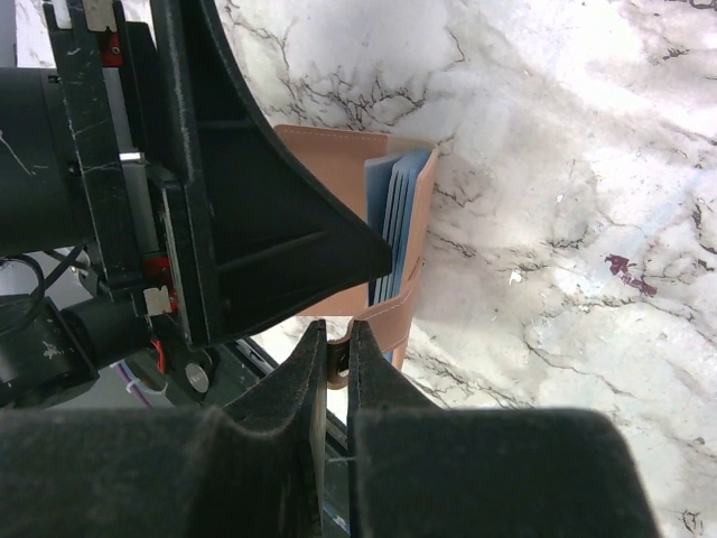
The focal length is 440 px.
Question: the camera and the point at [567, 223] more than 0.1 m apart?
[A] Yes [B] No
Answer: A

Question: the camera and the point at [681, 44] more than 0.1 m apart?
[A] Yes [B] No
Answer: A

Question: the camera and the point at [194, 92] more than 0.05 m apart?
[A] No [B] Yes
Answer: B

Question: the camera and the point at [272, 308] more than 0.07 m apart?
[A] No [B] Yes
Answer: B

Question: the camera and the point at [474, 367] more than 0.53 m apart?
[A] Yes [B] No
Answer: B

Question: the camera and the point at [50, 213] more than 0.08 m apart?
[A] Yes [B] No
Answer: A

